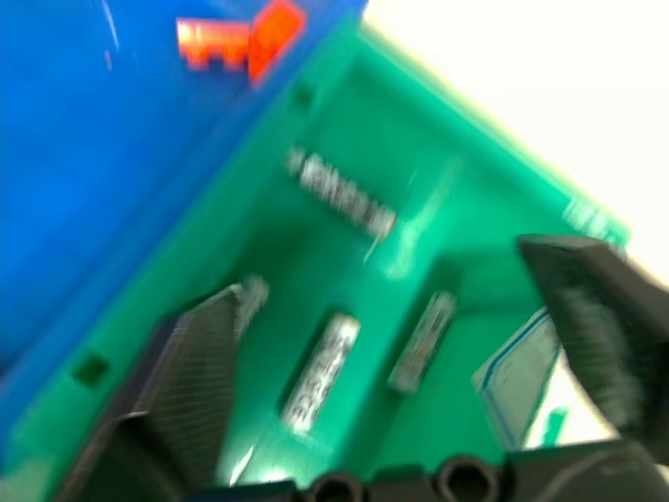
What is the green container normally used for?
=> Holding and sorting small parts
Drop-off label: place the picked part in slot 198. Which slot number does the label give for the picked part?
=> The label says the part should go in slot 198.
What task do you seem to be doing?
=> You seem to be reaching in to pick up one of the small silvery rod-shaped parts.
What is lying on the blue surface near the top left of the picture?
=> It is a bright orange-red piece with a notched edge.
Please tell me the depth of point [616, 380] as seen from the camera. Round it.
=> approx. 7 cm
camera to the green floor at [459, 137] longer than camera to point [350, 287]?
=> no
